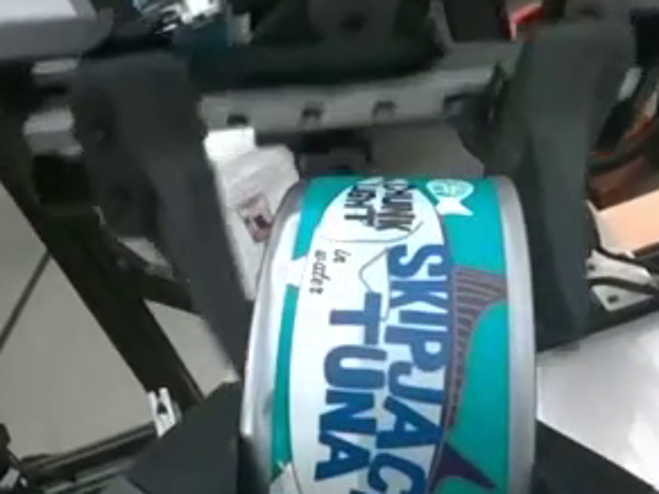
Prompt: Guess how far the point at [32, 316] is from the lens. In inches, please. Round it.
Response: Approx. 130 inches.

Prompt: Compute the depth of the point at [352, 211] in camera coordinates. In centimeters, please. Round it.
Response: Approx. 10 centimeters.

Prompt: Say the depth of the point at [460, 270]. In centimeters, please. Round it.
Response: Approx. 9 centimeters.

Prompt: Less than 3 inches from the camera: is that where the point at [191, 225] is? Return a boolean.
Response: False

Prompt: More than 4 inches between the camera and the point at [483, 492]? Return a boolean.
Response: False

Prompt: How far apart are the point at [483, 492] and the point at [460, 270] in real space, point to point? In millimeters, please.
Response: Approx. 26 millimeters.

